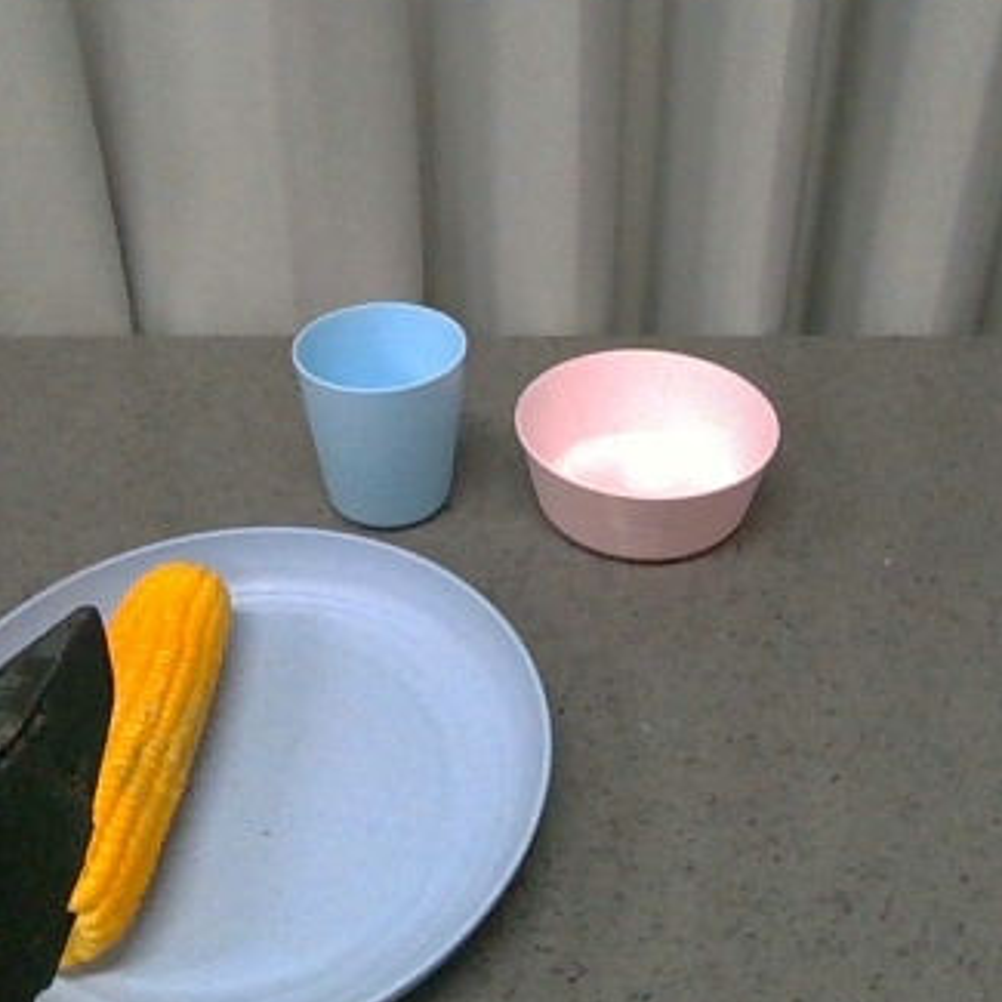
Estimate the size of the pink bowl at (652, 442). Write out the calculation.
Real size: about 11.2 cm
Edges: (528, 454), (772, 454)
Size in the image = 772 - 528 = 244 px
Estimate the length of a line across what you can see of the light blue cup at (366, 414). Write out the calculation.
Real size: about 6.6 cm
Edges: (306, 414), (457, 414)
Size in the image = 457 - 306 = 151 px
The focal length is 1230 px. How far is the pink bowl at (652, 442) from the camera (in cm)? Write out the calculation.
Distance from the camera = focal length * real size / size in the image = 1230 * 11.2 / 244 = 56.5 cm
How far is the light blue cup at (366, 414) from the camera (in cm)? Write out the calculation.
Distance from the camera = focal length * real size / size in the image = 1230 * 6.6 / 151 = 53.8 cm
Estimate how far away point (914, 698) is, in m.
0.47
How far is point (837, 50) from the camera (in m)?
0.66
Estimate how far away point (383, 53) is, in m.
0.63
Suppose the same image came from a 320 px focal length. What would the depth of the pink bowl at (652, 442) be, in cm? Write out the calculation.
Distance from the camera = focal length * real size / size in the image = 320 * 11.2 / 244 = 14.7 cm
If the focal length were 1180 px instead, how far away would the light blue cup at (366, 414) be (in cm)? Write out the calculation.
Distance from the camera = focal length * real size / size in the image = 1180 * 6.6 / 151 = 51.6 cm
